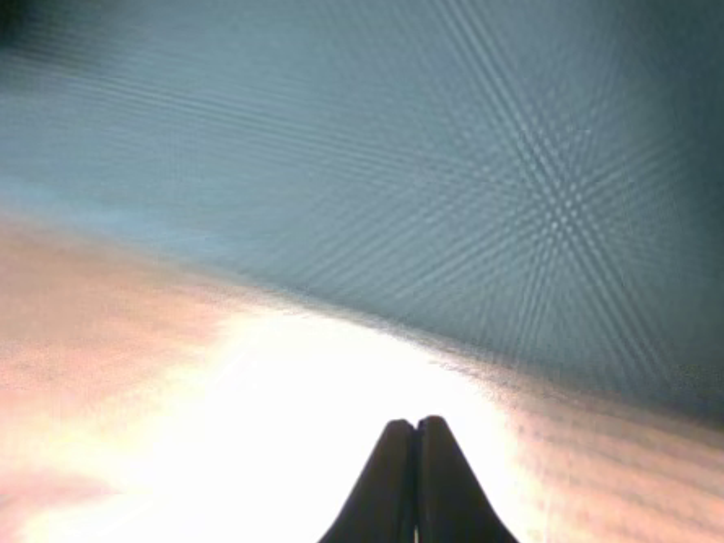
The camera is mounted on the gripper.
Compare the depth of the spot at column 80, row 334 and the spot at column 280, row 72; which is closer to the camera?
The spot at column 280, row 72.

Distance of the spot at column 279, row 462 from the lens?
6.4 inches.

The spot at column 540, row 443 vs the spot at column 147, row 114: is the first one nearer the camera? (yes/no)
Yes.

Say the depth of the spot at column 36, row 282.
7.4 inches.

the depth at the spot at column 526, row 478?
5.5 inches.

